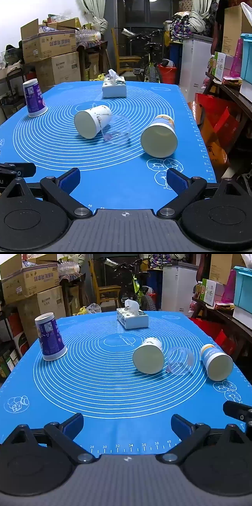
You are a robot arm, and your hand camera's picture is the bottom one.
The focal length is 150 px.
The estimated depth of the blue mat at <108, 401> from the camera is 10.4 in.
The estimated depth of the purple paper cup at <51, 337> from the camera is 13.3 in.
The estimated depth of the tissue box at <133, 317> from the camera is 18.7 in.
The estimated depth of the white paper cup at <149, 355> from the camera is 11.5 in.
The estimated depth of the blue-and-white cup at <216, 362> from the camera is 10.5 in.
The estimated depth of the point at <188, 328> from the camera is 20.5 in.
